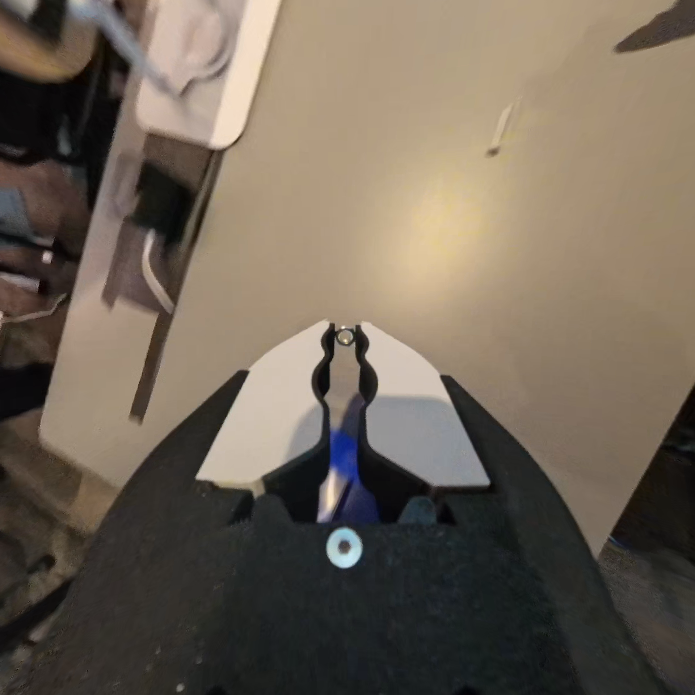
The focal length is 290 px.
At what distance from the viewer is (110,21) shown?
0.907 ft

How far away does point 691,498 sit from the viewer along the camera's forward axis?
0.333 meters

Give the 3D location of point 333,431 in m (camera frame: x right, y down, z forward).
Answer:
(-0.018, 0.104, 0.363)

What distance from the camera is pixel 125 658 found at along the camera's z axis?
0.038m

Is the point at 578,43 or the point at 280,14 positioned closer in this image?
the point at 578,43

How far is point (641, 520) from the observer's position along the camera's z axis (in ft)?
1.194

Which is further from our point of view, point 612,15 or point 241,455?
point 612,15

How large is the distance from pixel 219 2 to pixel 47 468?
203.2 cm

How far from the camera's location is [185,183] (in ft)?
1.283

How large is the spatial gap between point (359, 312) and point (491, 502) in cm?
30.0

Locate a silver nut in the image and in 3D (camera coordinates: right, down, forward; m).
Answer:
(344, 337), at (-0.002, -0.005, 0.149)

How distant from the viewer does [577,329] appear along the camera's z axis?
303 mm

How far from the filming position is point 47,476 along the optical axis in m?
1.472

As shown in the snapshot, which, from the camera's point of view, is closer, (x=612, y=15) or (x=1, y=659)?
(x=612, y=15)

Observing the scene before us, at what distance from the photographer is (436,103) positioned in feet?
1.052

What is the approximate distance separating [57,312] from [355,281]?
178.7 cm

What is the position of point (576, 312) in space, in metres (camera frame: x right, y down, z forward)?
(0.238, -0.037, 0.303)

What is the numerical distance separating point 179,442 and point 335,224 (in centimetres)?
33.0
